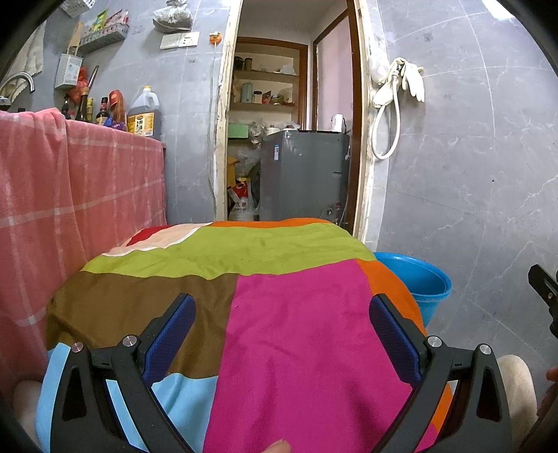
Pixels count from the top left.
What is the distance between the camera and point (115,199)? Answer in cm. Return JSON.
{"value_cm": 34.4}
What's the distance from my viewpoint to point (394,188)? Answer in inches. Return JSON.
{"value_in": 38.1}
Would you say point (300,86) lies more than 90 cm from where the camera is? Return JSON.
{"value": true}
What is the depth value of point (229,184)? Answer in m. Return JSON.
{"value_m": 1.740}
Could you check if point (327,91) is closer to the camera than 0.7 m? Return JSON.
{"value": false}
